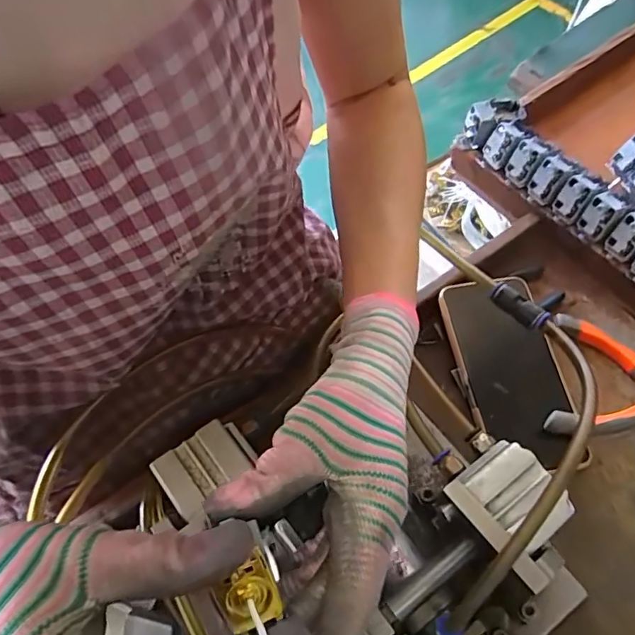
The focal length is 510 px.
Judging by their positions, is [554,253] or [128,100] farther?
[554,253]

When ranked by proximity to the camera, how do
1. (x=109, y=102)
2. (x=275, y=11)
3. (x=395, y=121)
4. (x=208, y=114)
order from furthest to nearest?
(x=395, y=121)
(x=275, y=11)
(x=208, y=114)
(x=109, y=102)

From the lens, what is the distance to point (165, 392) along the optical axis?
0.355 metres

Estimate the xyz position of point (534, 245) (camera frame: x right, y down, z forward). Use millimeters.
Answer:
(194, -61, 458)

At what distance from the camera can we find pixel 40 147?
0.191 meters

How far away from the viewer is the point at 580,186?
432 millimetres

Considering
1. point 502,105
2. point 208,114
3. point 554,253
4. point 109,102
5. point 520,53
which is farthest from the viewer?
point 520,53

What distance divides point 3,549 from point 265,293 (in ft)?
0.729

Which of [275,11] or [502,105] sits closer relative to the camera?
[275,11]

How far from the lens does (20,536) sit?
182mm

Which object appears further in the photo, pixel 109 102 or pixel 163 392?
pixel 163 392

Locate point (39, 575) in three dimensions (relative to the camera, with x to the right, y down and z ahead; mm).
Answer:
(-94, 88, 169)

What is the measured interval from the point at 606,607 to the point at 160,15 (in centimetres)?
39.4

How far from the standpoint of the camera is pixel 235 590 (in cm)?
19.6

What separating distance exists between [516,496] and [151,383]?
245 millimetres

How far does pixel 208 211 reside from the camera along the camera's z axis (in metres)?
0.242

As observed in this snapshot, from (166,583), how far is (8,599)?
0.159 ft

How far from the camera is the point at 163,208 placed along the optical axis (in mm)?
229

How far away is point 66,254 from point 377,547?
0.574 feet

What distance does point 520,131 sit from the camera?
1.557 feet

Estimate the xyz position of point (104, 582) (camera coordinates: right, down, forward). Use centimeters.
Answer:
(-7.5, 9.3, 17.3)

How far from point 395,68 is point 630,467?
322 millimetres

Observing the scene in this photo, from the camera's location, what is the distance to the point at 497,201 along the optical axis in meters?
0.500
